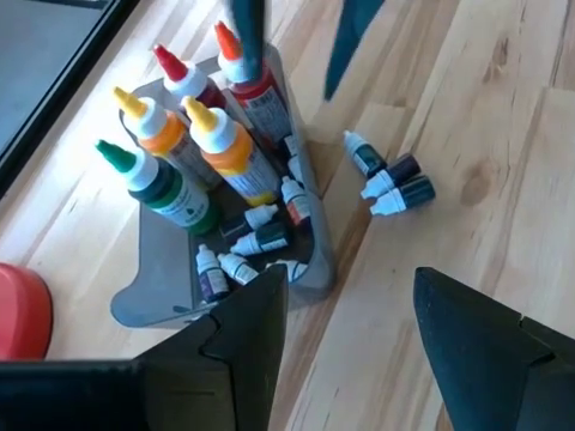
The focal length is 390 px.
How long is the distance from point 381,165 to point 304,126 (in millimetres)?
91

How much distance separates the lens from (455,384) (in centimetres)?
7.9

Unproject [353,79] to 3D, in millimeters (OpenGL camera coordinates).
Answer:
(62, 126, -356)

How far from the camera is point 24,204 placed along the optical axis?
0.447m

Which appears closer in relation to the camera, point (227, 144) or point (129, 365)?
point (129, 365)

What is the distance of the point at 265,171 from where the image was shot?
0.296 m

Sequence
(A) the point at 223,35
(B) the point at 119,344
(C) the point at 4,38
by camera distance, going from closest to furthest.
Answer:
(A) the point at 223,35
(B) the point at 119,344
(C) the point at 4,38

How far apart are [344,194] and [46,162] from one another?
354 millimetres

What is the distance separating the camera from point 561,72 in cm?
28.8

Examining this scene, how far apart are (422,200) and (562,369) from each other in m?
0.236

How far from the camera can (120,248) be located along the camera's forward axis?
1.228 feet

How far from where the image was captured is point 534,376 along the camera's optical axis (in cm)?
5.4

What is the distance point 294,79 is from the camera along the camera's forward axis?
0.381 metres

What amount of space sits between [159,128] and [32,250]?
0.234m

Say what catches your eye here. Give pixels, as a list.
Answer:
- grey translucent bin (164, 298)

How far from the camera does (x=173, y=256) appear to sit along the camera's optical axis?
34.2 centimetres

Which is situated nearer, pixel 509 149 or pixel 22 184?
pixel 509 149

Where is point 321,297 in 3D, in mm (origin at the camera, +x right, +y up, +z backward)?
(25, -60, -282)
